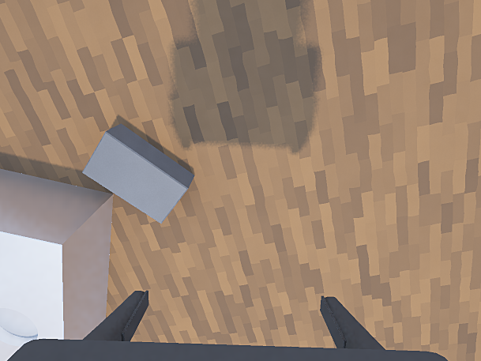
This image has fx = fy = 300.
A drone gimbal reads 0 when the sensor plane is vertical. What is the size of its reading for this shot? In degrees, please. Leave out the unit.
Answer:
68
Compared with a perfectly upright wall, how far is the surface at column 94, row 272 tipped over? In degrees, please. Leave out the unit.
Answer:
0
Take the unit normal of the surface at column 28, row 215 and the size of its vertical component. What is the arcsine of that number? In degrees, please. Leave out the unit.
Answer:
0
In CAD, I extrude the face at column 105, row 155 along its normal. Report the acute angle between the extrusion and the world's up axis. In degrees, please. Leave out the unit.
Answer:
0
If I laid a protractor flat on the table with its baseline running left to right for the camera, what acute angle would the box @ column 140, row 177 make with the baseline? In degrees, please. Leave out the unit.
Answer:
38
